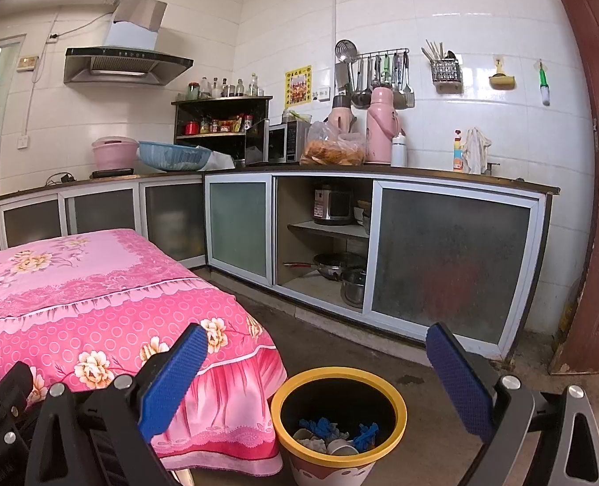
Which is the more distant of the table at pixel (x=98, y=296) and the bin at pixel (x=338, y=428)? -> the bin
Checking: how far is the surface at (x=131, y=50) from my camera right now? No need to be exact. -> 110 cm
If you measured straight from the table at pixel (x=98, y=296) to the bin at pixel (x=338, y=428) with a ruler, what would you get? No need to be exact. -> 62 cm
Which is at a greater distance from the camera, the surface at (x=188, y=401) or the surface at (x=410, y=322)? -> the surface at (x=410, y=322)
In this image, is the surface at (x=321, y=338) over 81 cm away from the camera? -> yep
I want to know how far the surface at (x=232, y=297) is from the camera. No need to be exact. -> 40 cm
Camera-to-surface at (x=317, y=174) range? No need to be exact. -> 109 cm
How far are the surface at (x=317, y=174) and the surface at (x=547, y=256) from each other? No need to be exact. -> 120 cm
